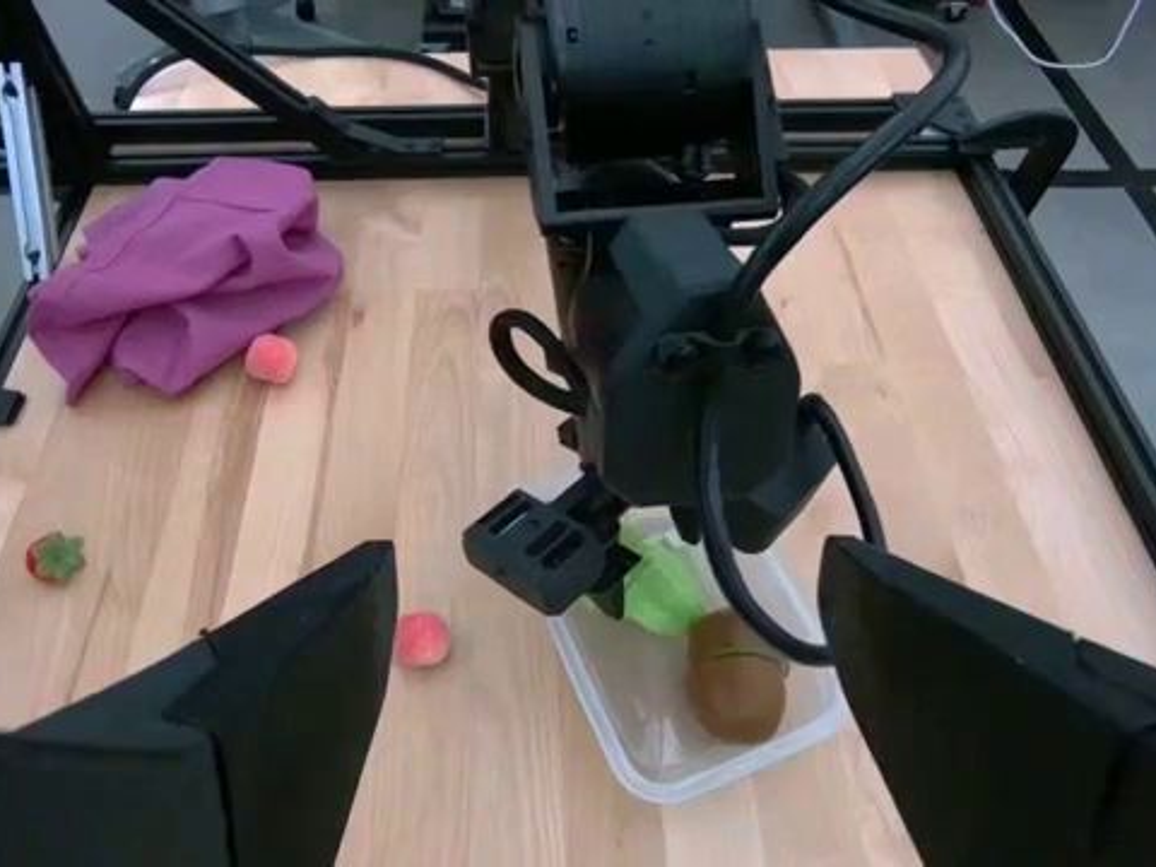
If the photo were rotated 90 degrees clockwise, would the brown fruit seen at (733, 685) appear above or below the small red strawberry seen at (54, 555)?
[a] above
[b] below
b
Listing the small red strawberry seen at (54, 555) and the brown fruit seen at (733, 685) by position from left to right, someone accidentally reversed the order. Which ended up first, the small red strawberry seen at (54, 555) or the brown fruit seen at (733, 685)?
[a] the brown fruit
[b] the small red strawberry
a
